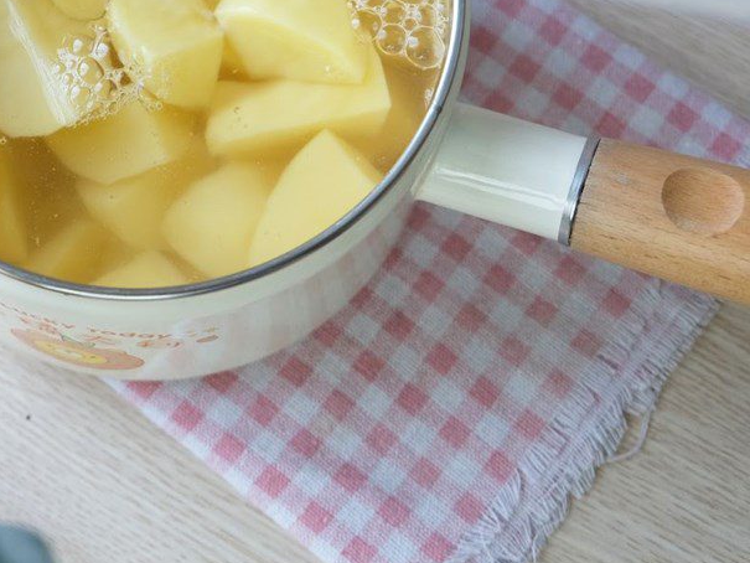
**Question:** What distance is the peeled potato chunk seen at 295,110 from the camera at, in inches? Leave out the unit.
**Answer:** 19.6

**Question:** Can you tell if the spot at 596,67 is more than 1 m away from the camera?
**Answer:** No.

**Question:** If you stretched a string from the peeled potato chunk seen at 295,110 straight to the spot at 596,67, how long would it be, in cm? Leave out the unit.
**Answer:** 10.2

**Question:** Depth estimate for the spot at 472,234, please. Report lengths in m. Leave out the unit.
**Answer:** 0.533

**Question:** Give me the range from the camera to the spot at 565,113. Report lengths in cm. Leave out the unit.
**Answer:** 54.5

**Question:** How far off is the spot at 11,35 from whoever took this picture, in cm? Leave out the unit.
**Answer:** 51.1

